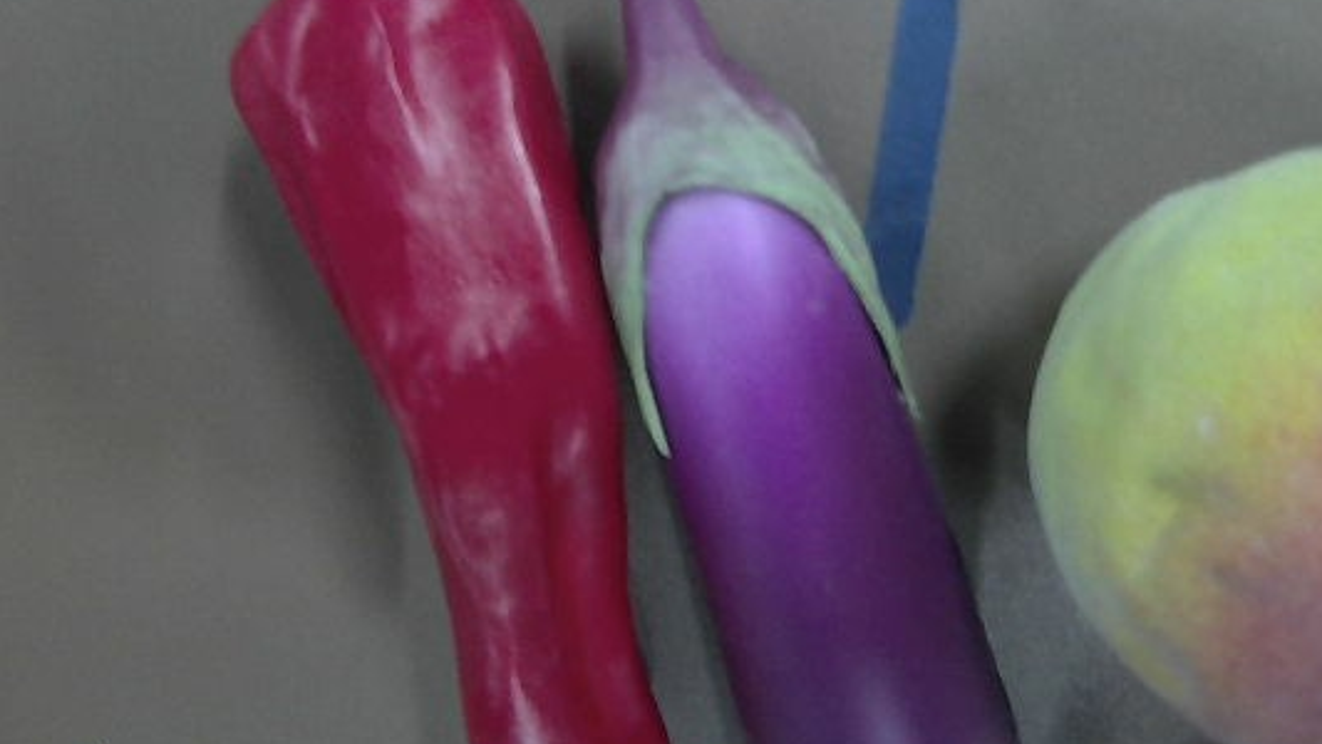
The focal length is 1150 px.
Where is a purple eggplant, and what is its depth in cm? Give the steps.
Pixel: (760, 338)
Opposite edges: (645, 421), (899, 344)
Apparent size = sqrt((899 - 645)**2 + (421 - 344)**2) = 265 px
Actual size ~ 3.7 cm
Distance = focal length * actual size / apparent size = 1150 * 3.7 / 265 = 16.1 cm
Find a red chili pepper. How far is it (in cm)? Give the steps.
Pixel: (395, 95)
Opposite edges: (341, 310), (584, 222)
Apparent size = sqrt((584 - 341)**2 + (310 - 222)**2) = 258 px
Actual size ~ 3.5 cm
Distance = focal length * actual size / apparent size = 1150 * 3.5 / 258 = 15.6 cm
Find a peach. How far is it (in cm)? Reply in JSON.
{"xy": [1266, 400], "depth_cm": 12.2}
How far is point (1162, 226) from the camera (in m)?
0.14
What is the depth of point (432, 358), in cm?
15.3
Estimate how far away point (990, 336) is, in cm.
18.5
